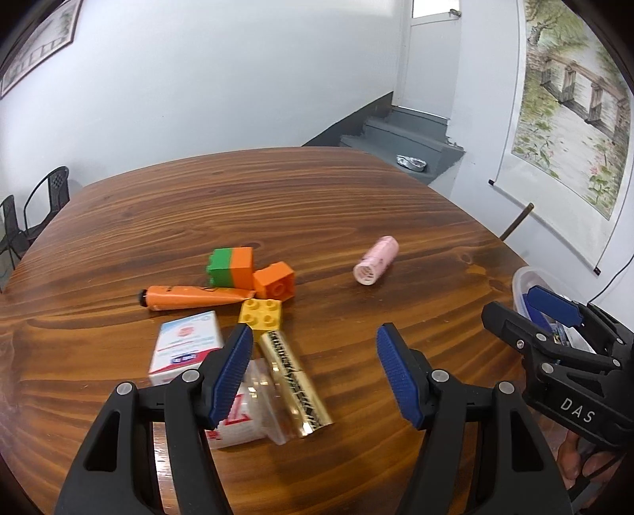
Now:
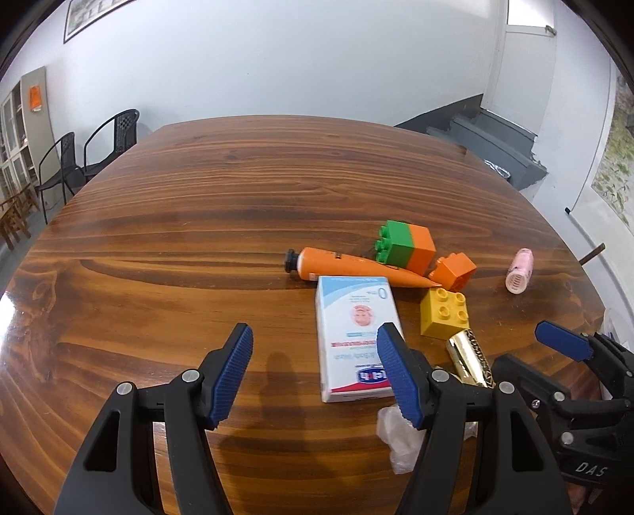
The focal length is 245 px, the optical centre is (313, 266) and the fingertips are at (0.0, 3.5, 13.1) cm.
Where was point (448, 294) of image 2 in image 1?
[258, 302]
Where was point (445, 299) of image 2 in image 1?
[255, 307]
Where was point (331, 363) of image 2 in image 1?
[155, 363]
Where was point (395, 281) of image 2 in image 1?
[208, 301]
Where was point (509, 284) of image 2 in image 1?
[360, 277]
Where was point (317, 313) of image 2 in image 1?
[159, 334]
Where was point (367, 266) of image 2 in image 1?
[189, 292]
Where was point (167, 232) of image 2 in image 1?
[79, 289]
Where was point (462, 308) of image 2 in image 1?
[272, 312]
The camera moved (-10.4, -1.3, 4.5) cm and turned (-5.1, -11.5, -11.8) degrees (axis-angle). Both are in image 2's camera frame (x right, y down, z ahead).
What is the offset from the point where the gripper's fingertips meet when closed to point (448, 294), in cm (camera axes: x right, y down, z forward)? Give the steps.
Same point in image 1: (258, 302)
Lens distortion: too large to triangulate
Depth by eye ≈ 15.6 cm
Right of the camera ≈ 9.8 cm
Down from the camera ≈ 2.0 cm
Offset = (right, down, depth) - fingertips = (9.8, 2.0, 15.6) - (0.0, 3.5, 13.1) = (9.8, -1.5, 2.5) cm
Between the fingers? no
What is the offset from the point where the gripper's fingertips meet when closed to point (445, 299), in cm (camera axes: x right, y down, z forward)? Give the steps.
Same point in image 1: (255, 307)
Lens distortion: too large to triangulate
Depth by eye ≈ 15.0 cm
Right of the camera ≈ 9.2 cm
Down from the camera ≈ 2.3 cm
Offset = (right, down, depth) - fingertips = (9.2, 2.3, 15.0) - (0.0, 3.5, 13.1) = (9.2, -1.2, 1.9) cm
Between the fingers? no
